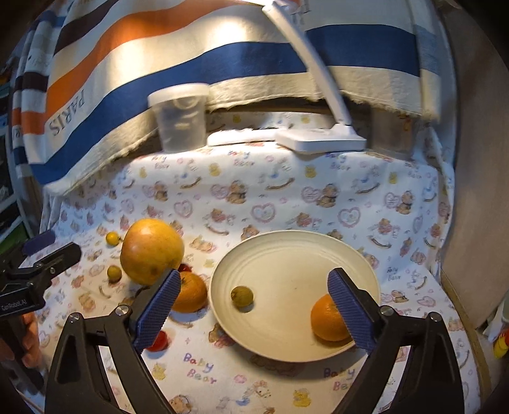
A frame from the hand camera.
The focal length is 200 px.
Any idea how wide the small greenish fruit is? 2.4 cm
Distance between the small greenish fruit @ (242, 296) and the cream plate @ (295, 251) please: 11.0 cm
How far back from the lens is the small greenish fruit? 19.3 cm
